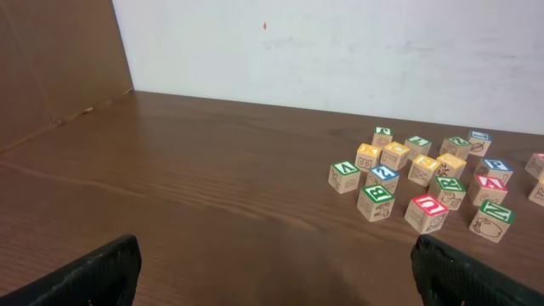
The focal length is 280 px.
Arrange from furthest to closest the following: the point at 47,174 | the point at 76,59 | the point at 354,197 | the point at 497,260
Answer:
the point at 76,59
the point at 47,174
the point at 354,197
the point at 497,260

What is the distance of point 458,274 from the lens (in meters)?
0.070

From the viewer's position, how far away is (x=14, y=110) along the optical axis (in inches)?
17.92

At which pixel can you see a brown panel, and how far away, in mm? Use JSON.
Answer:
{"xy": [51, 59], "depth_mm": 501}

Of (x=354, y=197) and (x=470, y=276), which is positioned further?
(x=354, y=197)

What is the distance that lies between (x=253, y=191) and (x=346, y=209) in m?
0.123

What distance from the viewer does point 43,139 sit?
1.579ft

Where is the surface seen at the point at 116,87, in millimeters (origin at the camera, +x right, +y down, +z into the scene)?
(-376, -156, 655)

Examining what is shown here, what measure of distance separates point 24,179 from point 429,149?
2.070ft

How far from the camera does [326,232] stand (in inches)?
12.37

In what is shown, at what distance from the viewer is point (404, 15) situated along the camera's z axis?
0.493 metres

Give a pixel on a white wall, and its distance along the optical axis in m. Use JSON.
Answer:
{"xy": [341, 51], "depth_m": 0.547}

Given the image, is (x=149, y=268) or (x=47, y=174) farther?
(x=47, y=174)

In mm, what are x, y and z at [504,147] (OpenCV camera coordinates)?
(412, -11, 490)

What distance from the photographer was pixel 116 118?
1.843 feet

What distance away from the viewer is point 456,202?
0.342 m

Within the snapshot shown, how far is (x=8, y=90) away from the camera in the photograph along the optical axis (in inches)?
17.51

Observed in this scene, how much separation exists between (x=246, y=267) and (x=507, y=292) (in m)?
0.243

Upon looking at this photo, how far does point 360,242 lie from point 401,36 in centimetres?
40.3
